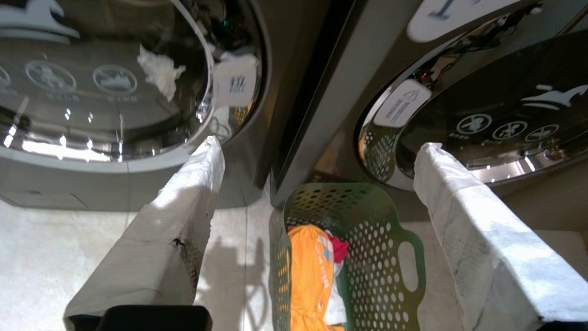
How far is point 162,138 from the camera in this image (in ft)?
1.747

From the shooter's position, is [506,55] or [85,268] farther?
[85,268]

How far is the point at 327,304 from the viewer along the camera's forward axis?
2.527 ft

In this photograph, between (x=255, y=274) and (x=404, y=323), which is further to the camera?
(x=255, y=274)

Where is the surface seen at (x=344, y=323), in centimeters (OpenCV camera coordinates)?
(13.0, 40.8, 80.0)

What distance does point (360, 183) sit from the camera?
0.697m

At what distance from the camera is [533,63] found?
39.0cm

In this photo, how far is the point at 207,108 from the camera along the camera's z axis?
0.462 m

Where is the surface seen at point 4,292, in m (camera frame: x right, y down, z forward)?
(-0.662, 0.291, 0.703)

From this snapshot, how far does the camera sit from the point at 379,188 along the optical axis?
0.708 m

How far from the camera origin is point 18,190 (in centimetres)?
66.2

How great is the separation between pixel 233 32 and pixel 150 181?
1.424ft

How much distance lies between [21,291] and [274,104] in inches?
29.49

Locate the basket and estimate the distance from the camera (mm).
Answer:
(369, 265), 767 mm

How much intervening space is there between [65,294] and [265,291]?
47.5 centimetres

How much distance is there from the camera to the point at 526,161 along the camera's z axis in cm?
65.0

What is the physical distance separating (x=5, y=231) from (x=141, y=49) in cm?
72.2

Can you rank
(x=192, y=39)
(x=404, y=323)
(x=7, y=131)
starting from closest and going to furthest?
(x=192, y=39) → (x=7, y=131) → (x=404, y=323)
